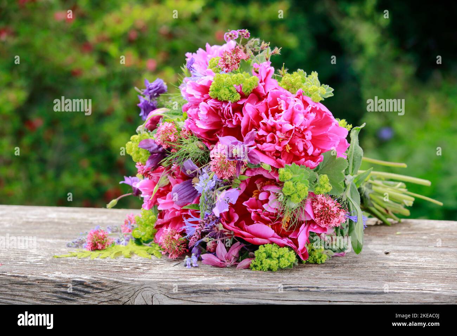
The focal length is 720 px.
Q1. I'd like the distance from the camera to the lime green flower cluster located at column 306, row 85.
A) 180 cm
B) 336 cm
C) 96 cm
A1. C) 96 cm

Q2. What's the as-the-crow-flies distance from the magenta peony bloom located at column 265, row 217 to the green leaf located at column 118, row 251?
A) 32 cm
B) 46 cm
C) 65 cm
D) 22 cm
A2. D) 22 cm

Q3. Could you tell me whether the flower bouquet would fit into a gap 10 cm wide?
A) No
B) Yes
A3. A) No

